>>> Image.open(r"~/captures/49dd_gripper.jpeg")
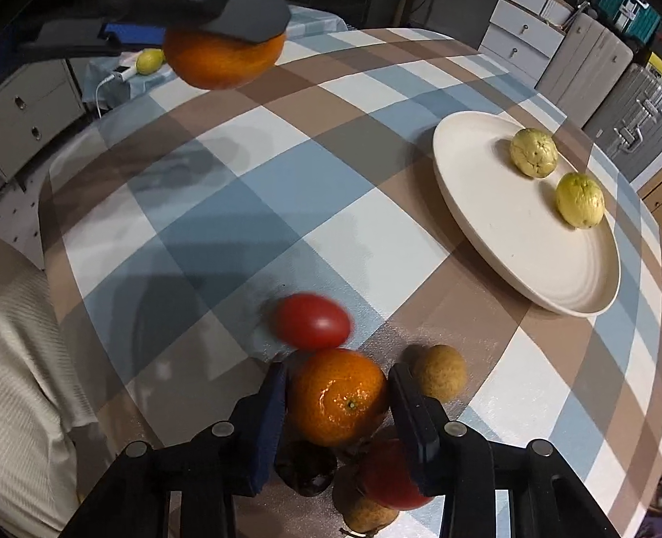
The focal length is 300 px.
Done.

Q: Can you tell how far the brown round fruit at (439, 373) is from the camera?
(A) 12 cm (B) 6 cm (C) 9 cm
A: (A)
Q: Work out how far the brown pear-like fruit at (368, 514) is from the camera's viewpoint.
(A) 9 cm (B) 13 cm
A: (A)
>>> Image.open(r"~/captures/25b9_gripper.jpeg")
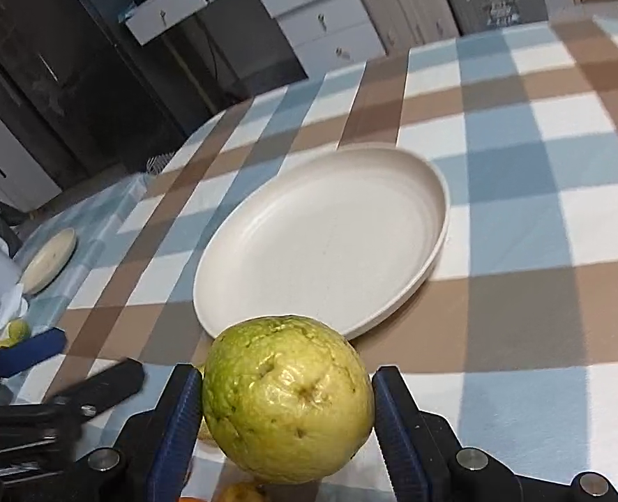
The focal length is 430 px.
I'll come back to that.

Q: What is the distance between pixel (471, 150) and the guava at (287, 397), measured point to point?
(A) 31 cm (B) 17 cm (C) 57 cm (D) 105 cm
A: (A)
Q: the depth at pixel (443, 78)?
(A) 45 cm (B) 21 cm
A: (A)
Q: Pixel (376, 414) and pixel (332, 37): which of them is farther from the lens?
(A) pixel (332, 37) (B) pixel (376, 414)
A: (A)
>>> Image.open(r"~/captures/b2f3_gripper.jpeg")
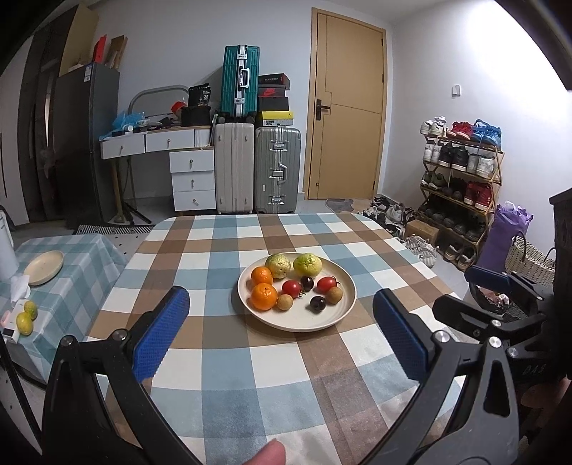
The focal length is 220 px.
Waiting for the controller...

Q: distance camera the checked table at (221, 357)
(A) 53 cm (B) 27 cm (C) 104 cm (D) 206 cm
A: (B)
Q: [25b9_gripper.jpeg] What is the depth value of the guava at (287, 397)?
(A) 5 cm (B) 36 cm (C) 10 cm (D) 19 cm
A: (C)
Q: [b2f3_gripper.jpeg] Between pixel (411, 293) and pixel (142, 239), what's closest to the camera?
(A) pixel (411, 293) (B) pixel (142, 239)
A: (A)
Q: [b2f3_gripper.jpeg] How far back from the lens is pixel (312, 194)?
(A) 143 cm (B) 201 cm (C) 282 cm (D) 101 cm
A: (C)
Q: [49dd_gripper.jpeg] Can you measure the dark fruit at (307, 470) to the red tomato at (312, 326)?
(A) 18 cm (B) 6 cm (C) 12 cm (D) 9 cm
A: (B)
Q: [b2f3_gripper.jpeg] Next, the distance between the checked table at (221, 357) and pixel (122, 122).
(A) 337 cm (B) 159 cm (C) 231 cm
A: (C)
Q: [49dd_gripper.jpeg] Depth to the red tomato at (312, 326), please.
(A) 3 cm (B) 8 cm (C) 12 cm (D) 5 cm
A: (C)
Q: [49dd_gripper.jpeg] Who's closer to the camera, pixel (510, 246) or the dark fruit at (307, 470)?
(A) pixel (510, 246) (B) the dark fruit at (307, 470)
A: (B)
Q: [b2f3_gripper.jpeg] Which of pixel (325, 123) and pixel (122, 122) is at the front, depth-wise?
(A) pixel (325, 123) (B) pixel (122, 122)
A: (B)
